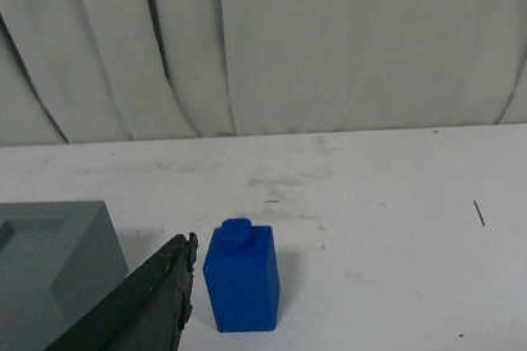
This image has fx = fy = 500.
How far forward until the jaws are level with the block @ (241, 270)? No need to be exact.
7 in
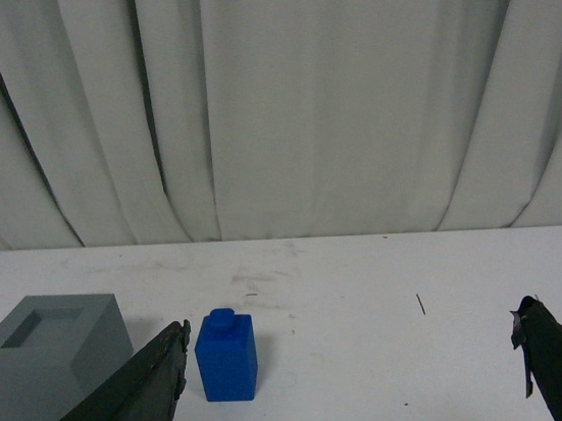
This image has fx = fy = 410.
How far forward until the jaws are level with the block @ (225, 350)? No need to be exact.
7 in
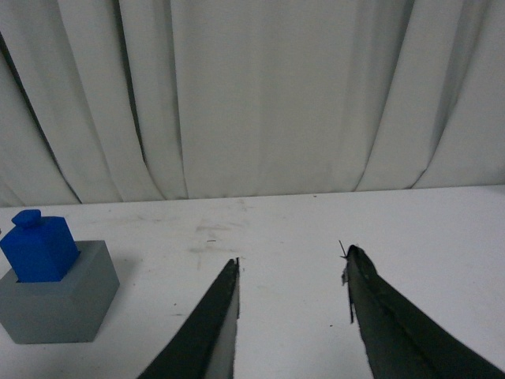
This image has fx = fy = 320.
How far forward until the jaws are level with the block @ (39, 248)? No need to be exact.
7 in
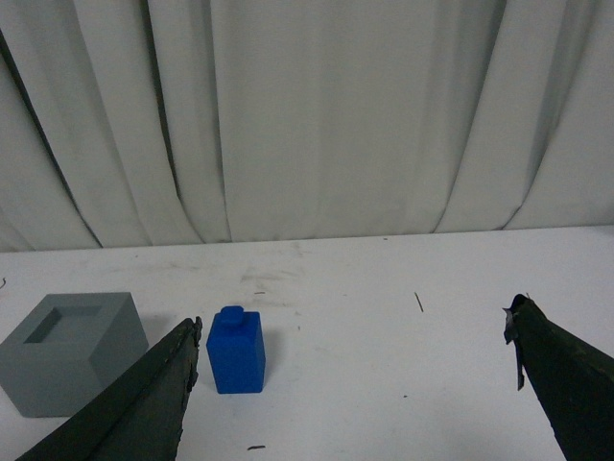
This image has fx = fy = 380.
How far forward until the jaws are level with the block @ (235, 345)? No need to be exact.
7 in
